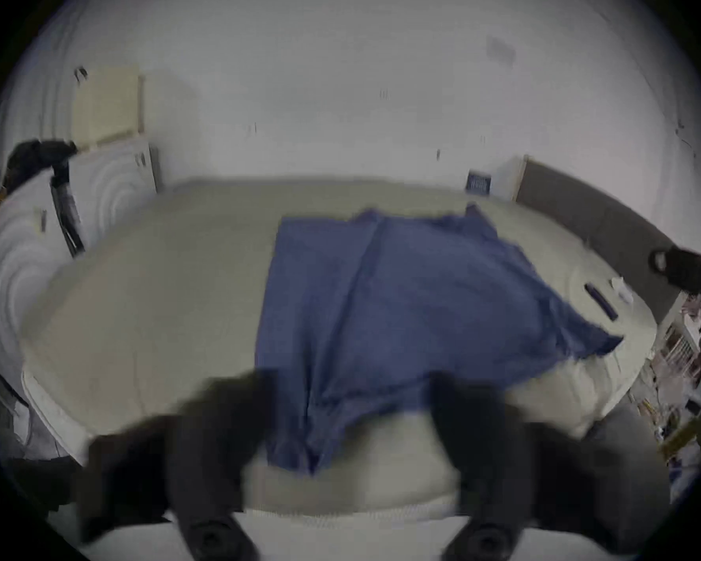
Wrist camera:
depth at the point at (290, 88) - 794 mm.
deeper of the point at (403, 246) and the point at (411, 322) - The point at (403, 246).
depth at the point at (263, 122) - 885 mm.
the point at (323, 377) depth value - 221 mm.
